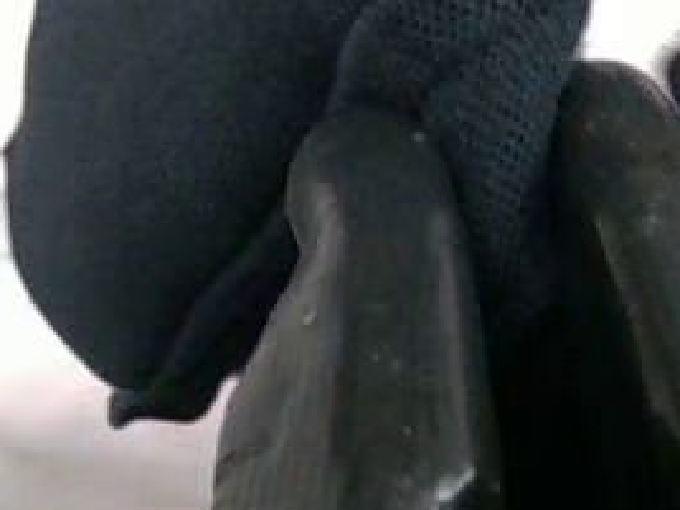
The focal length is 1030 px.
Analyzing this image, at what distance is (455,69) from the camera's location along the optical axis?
7.9 cm

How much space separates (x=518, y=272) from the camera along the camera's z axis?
76 mm

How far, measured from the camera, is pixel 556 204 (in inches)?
2.94

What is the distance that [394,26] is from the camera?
8.2 cm

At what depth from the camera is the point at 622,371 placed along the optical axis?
0.202ft

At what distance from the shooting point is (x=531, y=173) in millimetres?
77

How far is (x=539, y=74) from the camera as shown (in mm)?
79

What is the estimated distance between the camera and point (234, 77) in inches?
4.56

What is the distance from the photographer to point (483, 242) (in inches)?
3.01
